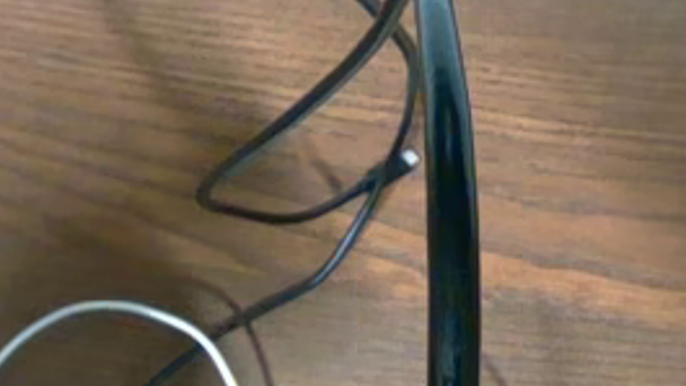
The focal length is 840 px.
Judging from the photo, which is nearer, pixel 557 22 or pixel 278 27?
pixel 557 22

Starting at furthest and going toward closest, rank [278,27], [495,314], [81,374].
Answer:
[278,27], [81,374], [495,314]

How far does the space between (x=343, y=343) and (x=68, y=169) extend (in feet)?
0.516

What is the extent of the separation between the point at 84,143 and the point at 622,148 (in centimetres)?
25.1

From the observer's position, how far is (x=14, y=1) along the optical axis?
44.9cm

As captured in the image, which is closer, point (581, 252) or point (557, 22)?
point (581, 252)

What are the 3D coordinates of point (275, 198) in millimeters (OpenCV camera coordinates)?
(-29, 3, 388)

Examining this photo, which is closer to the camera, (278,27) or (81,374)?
(81,374)

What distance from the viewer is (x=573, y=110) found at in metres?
0.375

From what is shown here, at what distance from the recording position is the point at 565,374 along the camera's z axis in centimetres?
33.9

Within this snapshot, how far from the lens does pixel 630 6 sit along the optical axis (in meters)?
0.386

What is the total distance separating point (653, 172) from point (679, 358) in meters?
0.082

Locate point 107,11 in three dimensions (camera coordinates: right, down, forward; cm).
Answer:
(-11.5, -9.0, 43.7)

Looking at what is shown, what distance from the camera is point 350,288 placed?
368 mm

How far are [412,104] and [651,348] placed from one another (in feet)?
0.497

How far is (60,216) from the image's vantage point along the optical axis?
405 mm

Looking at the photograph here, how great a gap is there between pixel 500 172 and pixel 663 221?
74 millimetres

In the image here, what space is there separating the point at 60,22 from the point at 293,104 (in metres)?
0.131

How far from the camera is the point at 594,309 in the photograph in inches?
13.58

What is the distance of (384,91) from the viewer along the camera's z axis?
15.55 inches

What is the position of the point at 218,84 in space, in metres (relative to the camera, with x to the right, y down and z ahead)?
(-0.057, -0.051, 0.412)

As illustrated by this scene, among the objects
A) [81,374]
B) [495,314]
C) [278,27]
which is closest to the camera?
[495,314]

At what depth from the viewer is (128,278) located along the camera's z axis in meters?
0.388
